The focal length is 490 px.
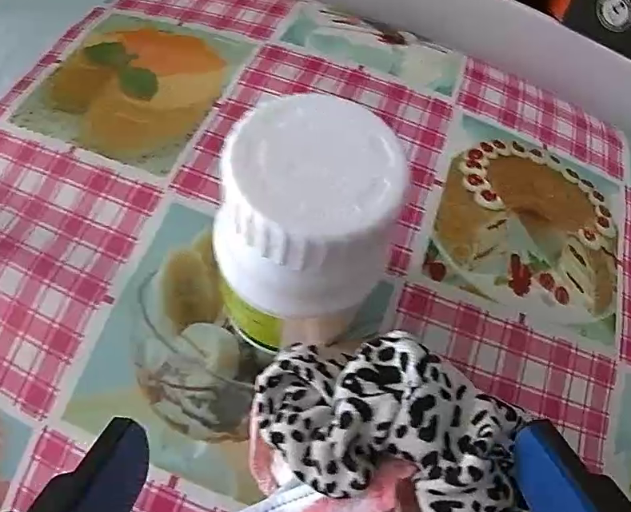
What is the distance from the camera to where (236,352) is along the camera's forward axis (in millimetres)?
201

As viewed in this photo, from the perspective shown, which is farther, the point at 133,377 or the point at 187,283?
the point at 187,283

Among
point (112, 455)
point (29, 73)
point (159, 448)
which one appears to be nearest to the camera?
point (112, 455)

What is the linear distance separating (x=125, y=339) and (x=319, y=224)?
12.1cm

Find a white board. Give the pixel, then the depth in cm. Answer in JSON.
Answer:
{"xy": [505, 37], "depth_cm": 32.5}

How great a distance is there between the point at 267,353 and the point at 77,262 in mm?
99

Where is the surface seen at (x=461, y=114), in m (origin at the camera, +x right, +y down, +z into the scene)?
(0.087, -0.086, 0.276)

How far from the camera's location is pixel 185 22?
0.959 ft

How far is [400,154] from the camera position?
130 millimetres

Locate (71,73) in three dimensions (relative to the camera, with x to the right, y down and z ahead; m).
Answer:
(-0.150, -0.115, 0.262)

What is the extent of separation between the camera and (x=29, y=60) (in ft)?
0.871

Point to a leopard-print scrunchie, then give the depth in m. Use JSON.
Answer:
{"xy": [393, 421], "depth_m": 0.114}

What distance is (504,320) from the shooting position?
0.721 ft

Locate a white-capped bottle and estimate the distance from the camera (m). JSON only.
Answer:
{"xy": [305, 213], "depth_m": 0.119}

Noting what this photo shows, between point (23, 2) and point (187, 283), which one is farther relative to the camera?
point (23, 2)

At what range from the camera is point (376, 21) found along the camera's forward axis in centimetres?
32.2

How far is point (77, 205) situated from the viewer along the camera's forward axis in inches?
8.76

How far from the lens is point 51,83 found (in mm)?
257

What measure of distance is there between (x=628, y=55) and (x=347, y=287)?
0.319 metres

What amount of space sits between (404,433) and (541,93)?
0.278 metres
